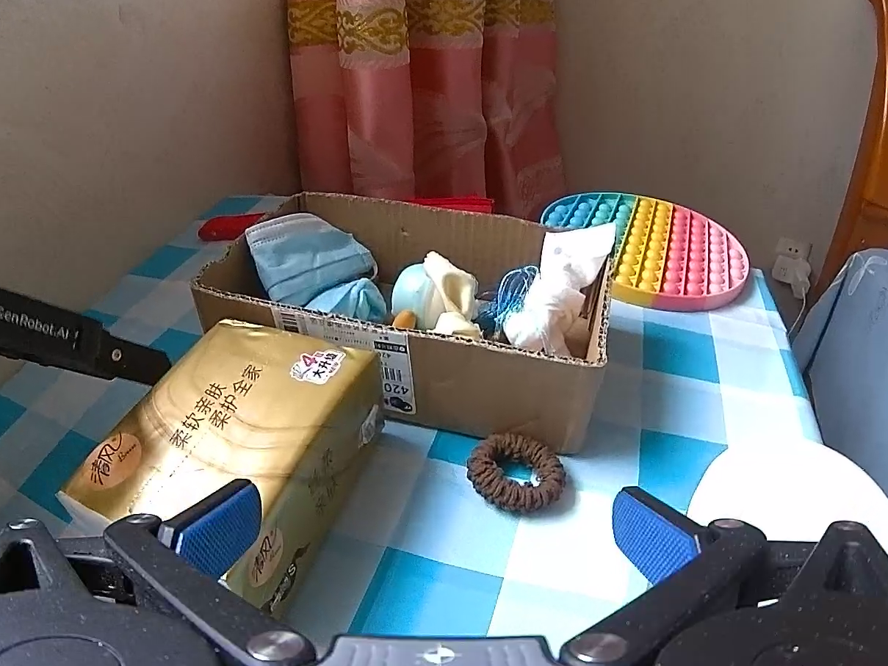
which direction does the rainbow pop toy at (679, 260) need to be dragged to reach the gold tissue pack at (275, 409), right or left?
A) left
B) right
A
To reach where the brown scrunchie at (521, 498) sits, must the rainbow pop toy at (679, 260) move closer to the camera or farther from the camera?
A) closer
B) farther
A
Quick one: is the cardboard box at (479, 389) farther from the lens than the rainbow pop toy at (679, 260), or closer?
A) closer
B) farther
A
